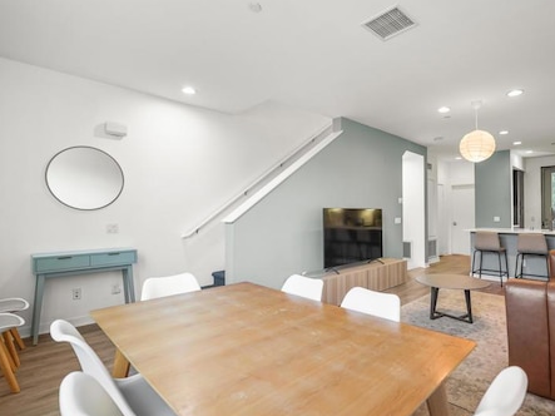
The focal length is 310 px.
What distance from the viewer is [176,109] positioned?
14.6 feet

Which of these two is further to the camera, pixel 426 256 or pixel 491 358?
pixel 426 256

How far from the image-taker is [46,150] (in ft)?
12.1

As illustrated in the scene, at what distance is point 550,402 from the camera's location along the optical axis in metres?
1.75

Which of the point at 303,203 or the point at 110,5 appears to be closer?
the point at 110,5

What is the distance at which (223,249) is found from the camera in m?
4.83

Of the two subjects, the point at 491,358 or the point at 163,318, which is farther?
the point at 491,358

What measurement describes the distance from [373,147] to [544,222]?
5.95 metres

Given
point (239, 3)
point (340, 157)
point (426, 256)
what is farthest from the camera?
point (426, 256)

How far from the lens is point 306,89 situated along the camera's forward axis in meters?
3.76

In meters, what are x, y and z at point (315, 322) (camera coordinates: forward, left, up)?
(1.51, -0.20, -0.57)

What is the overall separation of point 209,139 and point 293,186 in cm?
147

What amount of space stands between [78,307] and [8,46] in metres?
2.68

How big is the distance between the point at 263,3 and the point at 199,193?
2.86 m

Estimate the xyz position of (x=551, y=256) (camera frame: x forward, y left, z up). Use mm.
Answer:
(3267, -3347, -586)

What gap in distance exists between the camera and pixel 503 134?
17.3ft

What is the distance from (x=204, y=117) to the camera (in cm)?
469

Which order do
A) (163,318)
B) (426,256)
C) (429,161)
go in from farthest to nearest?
(429,161), (426,256), (163,318)

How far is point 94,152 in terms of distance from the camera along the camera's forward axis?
3.93 m

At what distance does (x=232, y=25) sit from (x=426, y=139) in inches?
189

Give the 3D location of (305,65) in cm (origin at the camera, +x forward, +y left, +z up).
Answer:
(317, -32, 147)

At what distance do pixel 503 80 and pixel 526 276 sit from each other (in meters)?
3.39

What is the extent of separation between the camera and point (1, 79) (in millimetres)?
3473
